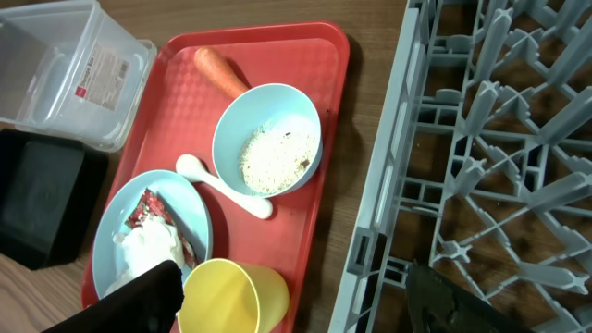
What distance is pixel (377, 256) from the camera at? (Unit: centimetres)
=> 25.8
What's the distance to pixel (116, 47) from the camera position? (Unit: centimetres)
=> 41.6
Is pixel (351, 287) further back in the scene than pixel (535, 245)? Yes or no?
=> no
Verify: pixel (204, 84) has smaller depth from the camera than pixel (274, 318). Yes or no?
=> no
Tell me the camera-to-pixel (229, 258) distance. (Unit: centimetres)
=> 32.9
